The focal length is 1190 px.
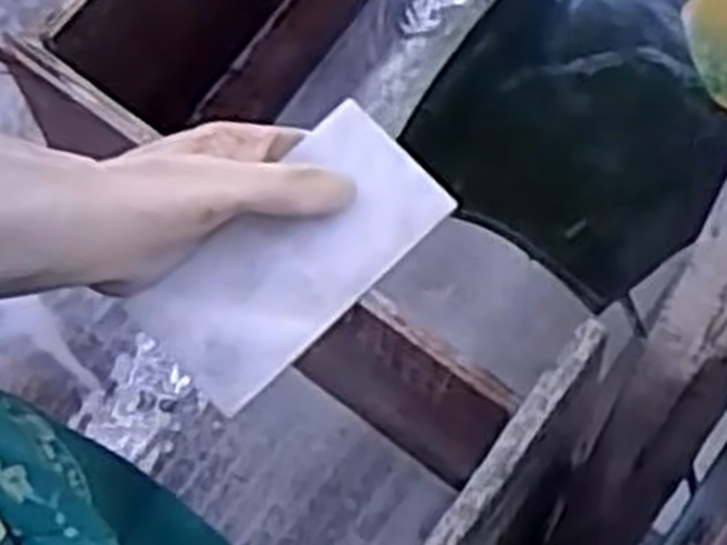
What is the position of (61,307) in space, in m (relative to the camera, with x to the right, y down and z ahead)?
(-0.348, 0.040, 1.379)

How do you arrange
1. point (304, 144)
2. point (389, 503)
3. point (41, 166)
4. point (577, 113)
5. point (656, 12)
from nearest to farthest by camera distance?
point (41, 166), point (304, 144), point (656, 12), point (577, 113), point (389, 503)

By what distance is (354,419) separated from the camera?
134.7 cm

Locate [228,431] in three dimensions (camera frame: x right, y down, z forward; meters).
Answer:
(-0.152, 0.180, 1.346)

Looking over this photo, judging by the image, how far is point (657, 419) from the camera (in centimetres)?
84.6

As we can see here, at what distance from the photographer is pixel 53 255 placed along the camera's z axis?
1.663 feet

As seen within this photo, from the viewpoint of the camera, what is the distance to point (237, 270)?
1.879 feet

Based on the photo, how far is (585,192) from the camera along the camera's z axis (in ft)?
2.918

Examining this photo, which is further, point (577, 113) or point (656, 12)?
point (577, 113)

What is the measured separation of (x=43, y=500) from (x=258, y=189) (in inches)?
6.49

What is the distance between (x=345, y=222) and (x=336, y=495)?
0.799 metres

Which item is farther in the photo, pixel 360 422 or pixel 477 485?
pixel 360 422

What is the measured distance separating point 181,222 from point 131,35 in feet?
2.165

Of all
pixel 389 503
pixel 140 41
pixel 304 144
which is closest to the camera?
pixel 304 144

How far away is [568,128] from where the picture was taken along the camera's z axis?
33.41 inches

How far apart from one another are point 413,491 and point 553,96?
2.010ft

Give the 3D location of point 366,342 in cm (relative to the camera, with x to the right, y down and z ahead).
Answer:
(0.3, 6.2, 106.0)

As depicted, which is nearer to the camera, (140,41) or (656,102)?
(656,102)

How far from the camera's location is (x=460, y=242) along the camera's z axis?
1417 mm

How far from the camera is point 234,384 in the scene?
56.4 cm

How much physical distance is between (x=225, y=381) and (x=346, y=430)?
0.790 m

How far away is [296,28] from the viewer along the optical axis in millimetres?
1469

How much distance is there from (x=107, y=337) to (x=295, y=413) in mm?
237
